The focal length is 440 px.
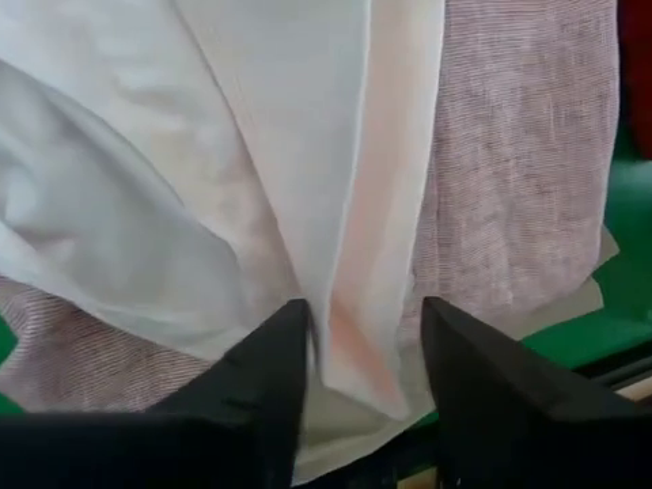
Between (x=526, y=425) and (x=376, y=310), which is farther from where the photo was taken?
(x=376, y=310)

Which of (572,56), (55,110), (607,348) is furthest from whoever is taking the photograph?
(607,348)

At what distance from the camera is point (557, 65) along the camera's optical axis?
0.516 ft

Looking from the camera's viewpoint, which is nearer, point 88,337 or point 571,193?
point 88,337

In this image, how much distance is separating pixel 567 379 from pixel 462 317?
3.0 cm

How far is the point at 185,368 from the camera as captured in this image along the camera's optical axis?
148 millimetres

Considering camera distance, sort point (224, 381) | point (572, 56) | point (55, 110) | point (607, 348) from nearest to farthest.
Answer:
point (224, 381) < point (55, 110) < point (572, 56) < point (607, 348)

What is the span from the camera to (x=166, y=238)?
0.432 feet

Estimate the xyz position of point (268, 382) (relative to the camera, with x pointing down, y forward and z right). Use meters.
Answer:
(0.021, 0.066, -0.009)

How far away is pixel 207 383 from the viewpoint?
0.064 m

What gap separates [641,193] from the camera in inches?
14.89

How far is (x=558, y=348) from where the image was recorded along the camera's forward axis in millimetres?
361

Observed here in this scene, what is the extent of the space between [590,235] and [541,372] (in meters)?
0.135

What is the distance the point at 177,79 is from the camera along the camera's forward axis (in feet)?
0.406

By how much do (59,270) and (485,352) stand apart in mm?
115

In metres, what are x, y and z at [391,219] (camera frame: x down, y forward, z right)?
(-0.008, 0.139, 0.021)

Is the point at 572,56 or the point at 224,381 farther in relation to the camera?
the point at 572,56

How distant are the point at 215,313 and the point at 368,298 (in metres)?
0.048

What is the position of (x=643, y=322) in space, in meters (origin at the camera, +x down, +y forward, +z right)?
(0.071, 0.396, 0.288)

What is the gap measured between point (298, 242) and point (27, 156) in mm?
79

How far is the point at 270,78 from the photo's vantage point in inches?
5.15

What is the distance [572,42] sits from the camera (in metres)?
0.156

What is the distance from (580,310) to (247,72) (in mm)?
258
